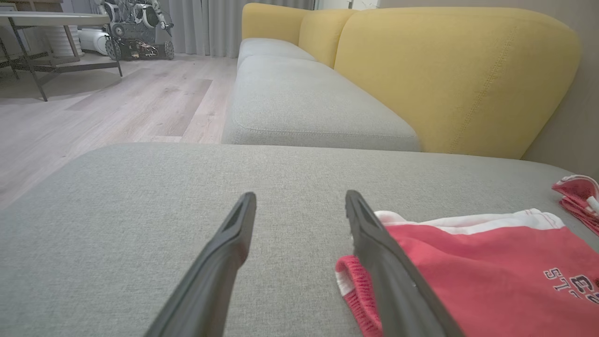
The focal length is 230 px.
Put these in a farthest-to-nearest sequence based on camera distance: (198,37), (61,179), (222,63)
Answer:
1. (198,37)
2. (222,63)
3. (61,179)

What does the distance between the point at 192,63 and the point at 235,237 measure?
123.86 inches

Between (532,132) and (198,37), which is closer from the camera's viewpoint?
(532,132)

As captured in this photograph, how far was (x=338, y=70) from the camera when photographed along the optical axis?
4.629 feet

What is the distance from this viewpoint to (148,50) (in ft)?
8.288

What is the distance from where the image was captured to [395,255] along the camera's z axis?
7.1 cm

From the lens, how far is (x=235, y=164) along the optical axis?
13.29 inches

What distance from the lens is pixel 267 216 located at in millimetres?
252

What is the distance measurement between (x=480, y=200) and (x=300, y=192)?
0.259m

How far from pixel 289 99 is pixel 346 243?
1.756 feet

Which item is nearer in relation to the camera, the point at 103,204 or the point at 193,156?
the point at 103,204

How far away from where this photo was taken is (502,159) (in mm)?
513

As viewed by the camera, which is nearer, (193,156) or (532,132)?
(193,156)

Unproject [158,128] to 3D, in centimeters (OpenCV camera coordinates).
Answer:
(-75.0, -26.5, 120.6)

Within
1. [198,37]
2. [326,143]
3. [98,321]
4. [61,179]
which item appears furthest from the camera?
[198,37]

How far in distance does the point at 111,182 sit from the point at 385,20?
1.143 m

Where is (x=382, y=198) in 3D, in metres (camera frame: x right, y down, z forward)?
(0.107, 0.026, 0.297)

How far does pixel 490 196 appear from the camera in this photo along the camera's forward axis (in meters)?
0.333

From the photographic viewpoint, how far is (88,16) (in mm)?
1468

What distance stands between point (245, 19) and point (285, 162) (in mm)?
2741

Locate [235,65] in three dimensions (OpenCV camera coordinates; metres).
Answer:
(-0.807, -1.421, 2.846)

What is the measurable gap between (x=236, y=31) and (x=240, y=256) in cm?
379.4

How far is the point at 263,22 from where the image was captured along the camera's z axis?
2.437m
